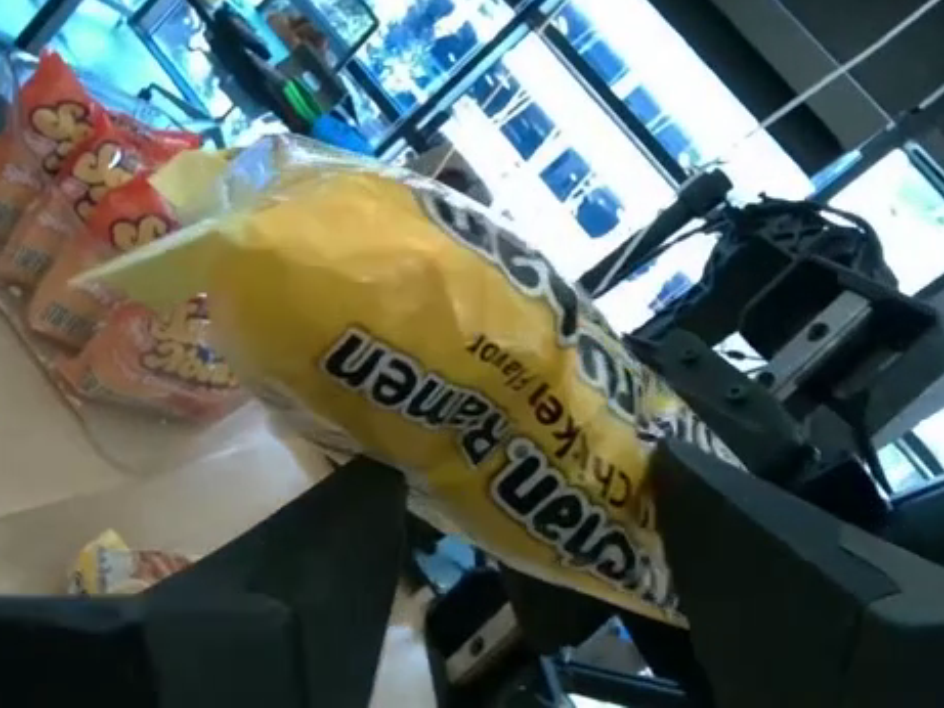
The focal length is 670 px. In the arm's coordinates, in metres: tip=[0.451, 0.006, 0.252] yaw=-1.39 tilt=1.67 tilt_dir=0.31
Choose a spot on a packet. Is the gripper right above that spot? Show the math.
Packet: pixel (420, 322)
Spot straight below the gripper: below the image
Error right in the image ≈ -0.031 m
Error up in the image ≈ -0.026 m (measured parallel to the ground, though from here the point appears above the landing spot)
Image right, in the arm's axes = (cos(yaw), sin(yaw)) = (cos(-1.39), sin(-1.39)) = (0.180, -0.984)
Image up, in the arm's axes = (-sin(yaw), cos(yaw)) = (0.984, 0.180)
Move = error right × image right + error up × image up = -0.031 × (0.180, -0.984) + (-0.026) × (0.984, 0.180) = (-0.031, 0.026) m
New position = tip + move = (0.451, 0.006) + (-0.031, 0.026) = (0.420, 0.032) m
Distance to move = √((-0.031)² + 0.026²) = 0.040 m
Lined up (within 0.02 m)? 0.040 ≥ 0.02, so no
